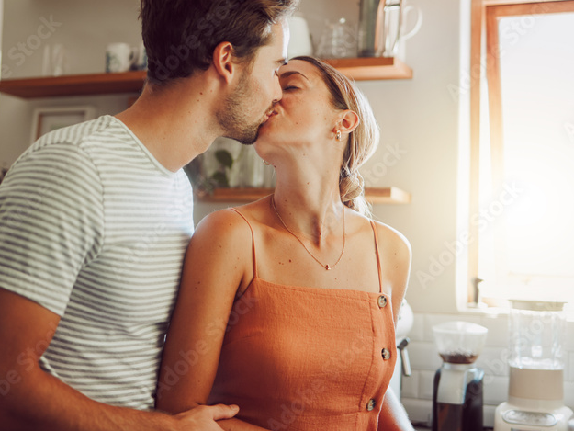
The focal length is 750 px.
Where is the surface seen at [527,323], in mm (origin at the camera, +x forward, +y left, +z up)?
(2432, -767, -344)

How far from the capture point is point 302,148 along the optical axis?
4.77 ft

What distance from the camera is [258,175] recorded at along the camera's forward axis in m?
2.67

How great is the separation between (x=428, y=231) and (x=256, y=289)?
138 cm

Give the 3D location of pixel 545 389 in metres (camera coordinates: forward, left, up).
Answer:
(2.22, -0.75, -0.51)

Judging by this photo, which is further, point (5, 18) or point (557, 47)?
point (5, 18)

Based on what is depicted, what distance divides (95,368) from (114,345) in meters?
0.04

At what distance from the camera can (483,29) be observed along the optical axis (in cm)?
273

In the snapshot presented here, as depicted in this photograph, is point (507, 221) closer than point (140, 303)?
No

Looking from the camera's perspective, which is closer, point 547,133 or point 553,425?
point 553,425

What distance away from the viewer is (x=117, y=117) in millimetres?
1237

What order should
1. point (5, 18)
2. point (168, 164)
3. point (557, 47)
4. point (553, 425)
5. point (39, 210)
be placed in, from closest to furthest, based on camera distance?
point (39, 210)
point (168, 164)
point (553, 425)
point (557, 47)
point (5, 18)

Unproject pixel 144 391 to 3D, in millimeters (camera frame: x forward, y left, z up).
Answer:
(1202, 231, -285)

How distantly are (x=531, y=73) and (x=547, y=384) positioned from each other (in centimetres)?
114

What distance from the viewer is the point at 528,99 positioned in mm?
2739

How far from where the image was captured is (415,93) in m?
2.63

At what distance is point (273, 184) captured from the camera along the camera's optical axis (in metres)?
2.63

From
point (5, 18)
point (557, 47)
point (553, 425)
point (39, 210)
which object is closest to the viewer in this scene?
point (39, 210)

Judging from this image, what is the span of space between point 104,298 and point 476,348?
149cm

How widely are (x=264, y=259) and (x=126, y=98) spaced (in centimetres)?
184

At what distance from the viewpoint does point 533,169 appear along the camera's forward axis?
8.93 ft

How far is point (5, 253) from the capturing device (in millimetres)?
1001

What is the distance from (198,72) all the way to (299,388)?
1.87 feet
